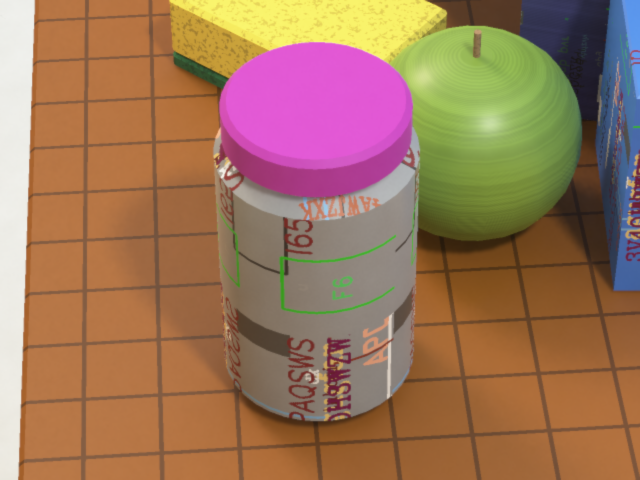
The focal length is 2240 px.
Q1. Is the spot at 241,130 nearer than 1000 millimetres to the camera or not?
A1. Yes

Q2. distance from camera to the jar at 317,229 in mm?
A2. 658

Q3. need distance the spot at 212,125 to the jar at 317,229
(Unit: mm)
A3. 181

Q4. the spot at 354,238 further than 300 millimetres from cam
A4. Yes

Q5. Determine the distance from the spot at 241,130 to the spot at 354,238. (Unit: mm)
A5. 47

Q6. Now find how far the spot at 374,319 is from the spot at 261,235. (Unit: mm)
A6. 50

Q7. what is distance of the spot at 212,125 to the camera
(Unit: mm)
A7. 830

